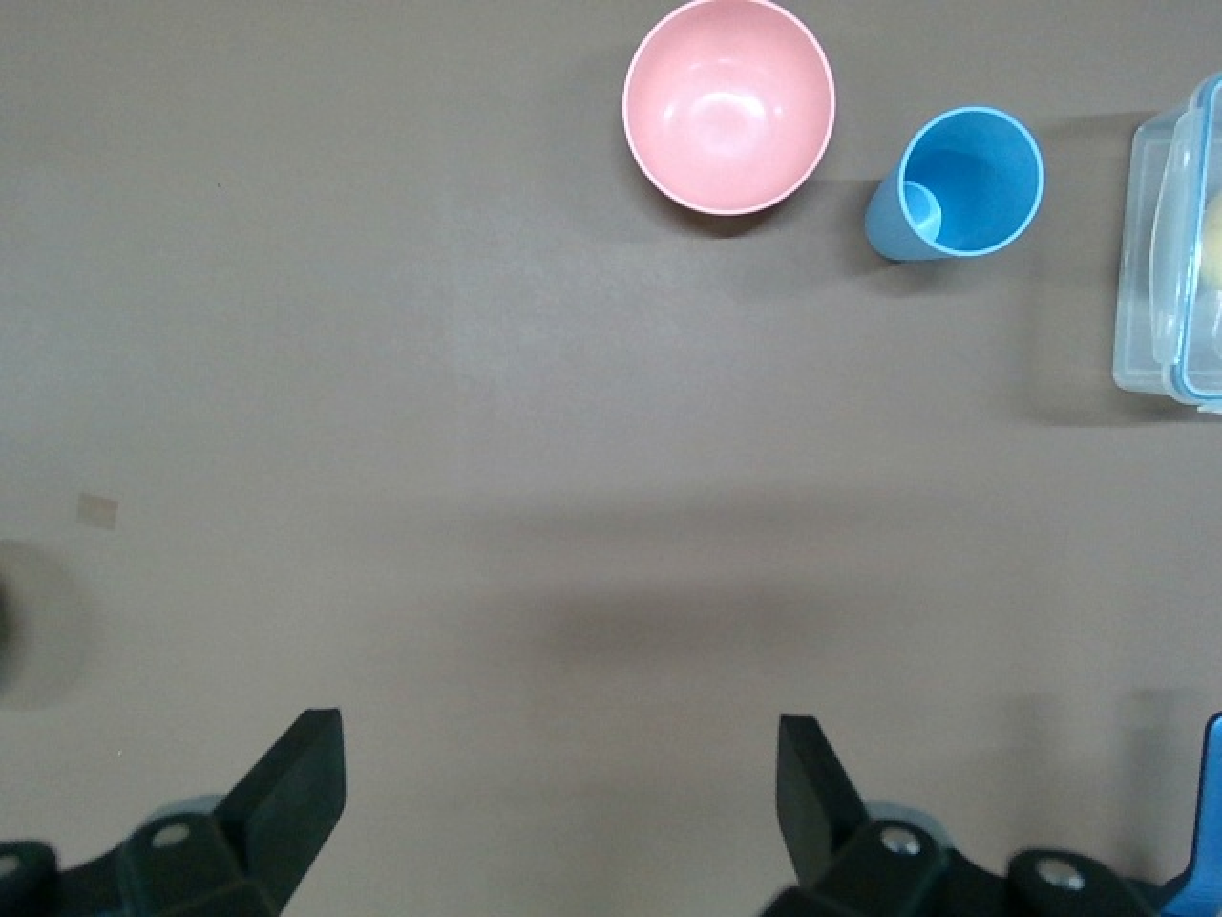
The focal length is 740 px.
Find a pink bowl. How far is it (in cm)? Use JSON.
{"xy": [728, 86], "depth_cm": 50.4}
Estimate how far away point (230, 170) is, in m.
0.529
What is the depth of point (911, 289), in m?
0.532
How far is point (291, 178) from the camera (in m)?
0.529
